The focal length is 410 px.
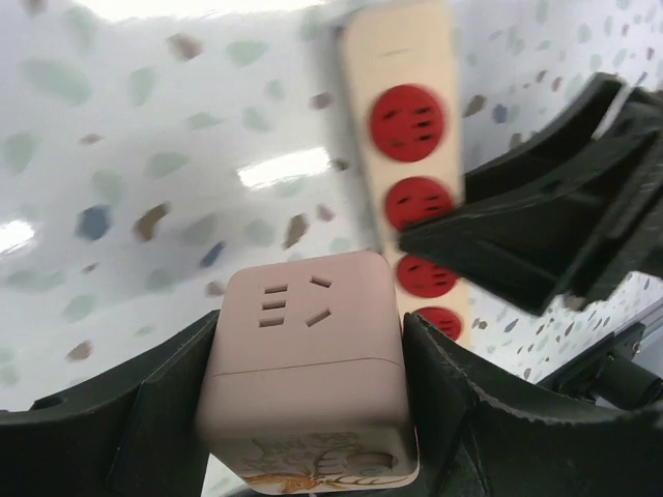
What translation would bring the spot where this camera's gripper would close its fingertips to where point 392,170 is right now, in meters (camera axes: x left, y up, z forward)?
(-0.035, 0.065, 0.052)

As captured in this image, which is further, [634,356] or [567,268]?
[634,356]

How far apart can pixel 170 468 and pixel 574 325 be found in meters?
0.50

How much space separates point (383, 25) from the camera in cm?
16.3

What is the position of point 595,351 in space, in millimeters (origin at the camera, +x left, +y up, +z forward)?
(-341, -132, 531)

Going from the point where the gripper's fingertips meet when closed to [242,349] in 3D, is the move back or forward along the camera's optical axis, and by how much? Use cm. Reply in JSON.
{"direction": "back", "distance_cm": 3.9}

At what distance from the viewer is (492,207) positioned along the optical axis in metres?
0.19

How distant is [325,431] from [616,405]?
578mm

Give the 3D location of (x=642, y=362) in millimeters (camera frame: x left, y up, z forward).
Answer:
(-519, -189, 680)

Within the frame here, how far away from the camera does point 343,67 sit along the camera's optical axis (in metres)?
0.20

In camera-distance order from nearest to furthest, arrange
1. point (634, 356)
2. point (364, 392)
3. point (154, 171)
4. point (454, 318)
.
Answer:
point (364, 392) → point (154, 171) → point (454, 318) → point (634, 356)

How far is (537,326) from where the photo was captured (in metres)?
0.42

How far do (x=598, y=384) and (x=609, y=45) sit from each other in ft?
1.41

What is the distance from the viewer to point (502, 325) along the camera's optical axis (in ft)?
1.26

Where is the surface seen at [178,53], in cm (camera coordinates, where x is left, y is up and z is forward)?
(6.4, 7.9, 16.0)

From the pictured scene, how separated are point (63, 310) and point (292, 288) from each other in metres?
0.12

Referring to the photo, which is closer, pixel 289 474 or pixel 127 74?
pixel 289 474

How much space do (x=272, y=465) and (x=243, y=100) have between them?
147 mm

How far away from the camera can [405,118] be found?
18.2cm

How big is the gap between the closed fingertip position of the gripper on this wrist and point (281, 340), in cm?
4.0

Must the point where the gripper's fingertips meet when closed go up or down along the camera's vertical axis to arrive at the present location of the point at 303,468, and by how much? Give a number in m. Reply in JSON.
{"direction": "down", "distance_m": 0.033}

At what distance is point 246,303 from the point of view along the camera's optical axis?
0.12 meters

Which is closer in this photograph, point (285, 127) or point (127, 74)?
point (127, 74)

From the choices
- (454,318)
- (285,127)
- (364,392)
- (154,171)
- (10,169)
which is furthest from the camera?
(454,318)

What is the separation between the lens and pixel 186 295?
0.20 m

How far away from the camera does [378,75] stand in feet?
0.56

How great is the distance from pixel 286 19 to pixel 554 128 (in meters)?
0.14
